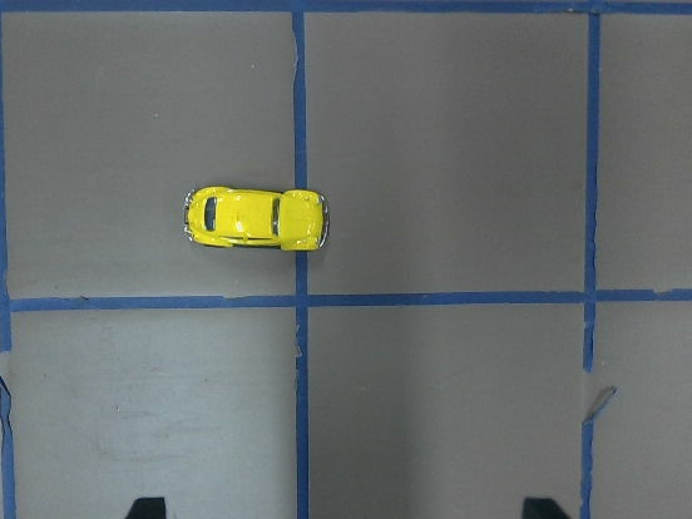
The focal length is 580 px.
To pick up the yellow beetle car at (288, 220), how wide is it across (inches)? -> 1.6 inches
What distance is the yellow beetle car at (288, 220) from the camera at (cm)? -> 43.8 centimetres
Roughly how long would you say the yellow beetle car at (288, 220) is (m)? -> 0.111 metres
